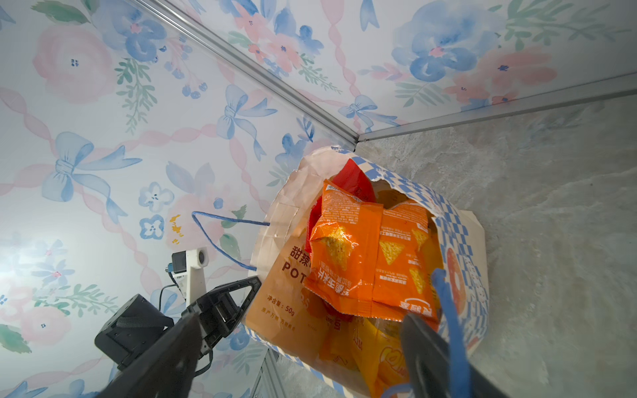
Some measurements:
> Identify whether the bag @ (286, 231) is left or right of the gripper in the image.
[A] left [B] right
A
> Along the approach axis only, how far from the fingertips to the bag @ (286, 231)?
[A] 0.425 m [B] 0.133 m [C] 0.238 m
C
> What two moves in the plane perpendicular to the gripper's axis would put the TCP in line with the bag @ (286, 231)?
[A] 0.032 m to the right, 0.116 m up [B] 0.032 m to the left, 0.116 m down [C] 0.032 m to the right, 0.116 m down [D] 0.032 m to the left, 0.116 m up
B
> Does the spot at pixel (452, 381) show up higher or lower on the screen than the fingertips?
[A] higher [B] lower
B
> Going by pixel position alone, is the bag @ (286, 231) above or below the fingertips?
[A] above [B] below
A
